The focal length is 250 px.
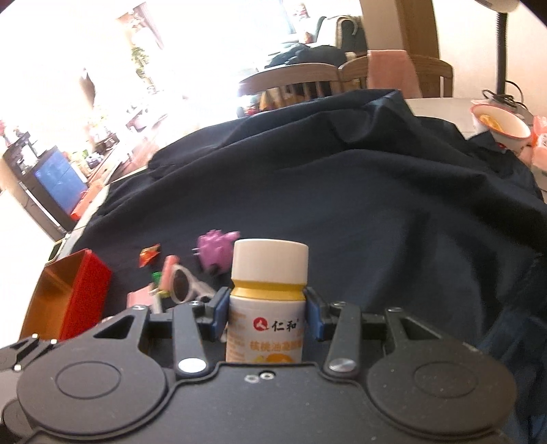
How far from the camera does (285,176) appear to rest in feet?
1.237

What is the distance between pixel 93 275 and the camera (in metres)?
0.335

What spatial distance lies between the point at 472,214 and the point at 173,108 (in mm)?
4804

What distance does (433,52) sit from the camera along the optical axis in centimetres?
133.8

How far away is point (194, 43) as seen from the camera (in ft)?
11.406

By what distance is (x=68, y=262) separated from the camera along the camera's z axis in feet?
1.184

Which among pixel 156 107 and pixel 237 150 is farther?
pixel 156 107

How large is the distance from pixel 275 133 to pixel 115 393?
0.390m

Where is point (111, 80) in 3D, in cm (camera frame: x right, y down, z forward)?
(-231.6, -225.4, 273.4)

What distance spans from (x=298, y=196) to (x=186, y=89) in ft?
15.615

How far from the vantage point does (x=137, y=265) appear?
363 mm

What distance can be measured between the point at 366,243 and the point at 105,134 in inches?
137.28

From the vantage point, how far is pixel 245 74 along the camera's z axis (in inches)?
82.67

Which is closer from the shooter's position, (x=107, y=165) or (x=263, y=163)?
(x=263, y=163)

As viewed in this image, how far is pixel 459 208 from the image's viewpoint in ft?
0.729

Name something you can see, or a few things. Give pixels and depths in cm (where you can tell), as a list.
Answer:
- dark blue cloth (342,191): 32.1 cm
- bowl (499,125)
- white pill bottle (268,301): 11.0 cm

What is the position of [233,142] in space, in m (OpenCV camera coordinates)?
(-0.062, -0.163, 0.435)
